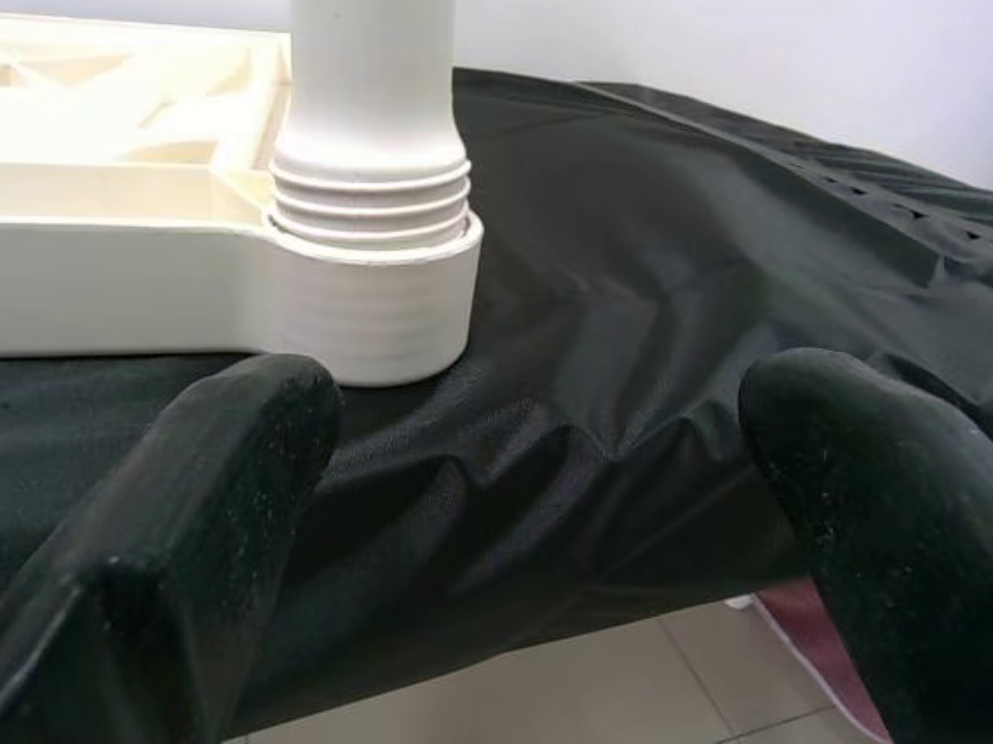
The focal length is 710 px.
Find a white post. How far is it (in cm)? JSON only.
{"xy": [370, 168], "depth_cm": 15.6}
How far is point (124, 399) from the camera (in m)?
0.164
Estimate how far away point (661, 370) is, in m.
0.186
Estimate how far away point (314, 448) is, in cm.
9.4
